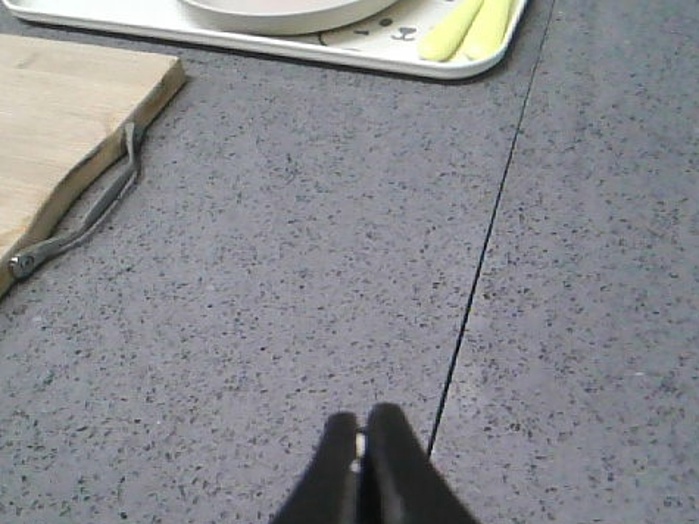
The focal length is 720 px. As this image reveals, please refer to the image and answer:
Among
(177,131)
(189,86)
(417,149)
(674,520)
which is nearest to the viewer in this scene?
(674,520)

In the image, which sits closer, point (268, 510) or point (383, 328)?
point (268, 510)

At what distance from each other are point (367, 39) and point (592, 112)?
15.8 centimetres

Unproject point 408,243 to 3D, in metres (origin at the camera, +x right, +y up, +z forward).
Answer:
(0.029, 0.009, 0.357)

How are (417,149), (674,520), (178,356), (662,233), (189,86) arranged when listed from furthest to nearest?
(189,86), (417,149), (662,233), (178,356), (674,520)

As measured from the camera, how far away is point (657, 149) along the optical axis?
0.391 meters

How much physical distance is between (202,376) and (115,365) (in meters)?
0.040

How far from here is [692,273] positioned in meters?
0.330

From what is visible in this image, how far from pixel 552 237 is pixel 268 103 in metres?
0.198

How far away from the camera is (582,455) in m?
0.274

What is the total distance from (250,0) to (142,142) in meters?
0.166

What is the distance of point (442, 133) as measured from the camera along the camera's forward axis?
41.5 cm

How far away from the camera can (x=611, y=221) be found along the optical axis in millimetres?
356

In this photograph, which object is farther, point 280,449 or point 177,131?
point 177,131

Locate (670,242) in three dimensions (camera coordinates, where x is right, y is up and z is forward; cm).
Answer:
(15.2, 0.9, 34.4)

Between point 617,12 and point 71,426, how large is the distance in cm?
42.1

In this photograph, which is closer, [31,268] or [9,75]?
[31,268]

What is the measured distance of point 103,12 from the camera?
54.0 centimetres

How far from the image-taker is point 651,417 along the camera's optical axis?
0.926 feet

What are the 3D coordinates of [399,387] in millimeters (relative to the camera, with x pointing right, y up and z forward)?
(21, -52, 301)

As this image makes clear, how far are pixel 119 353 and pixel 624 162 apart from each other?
10.72 inches

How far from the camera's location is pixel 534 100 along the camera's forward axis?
0.429m

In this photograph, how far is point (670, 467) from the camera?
267 millimetres
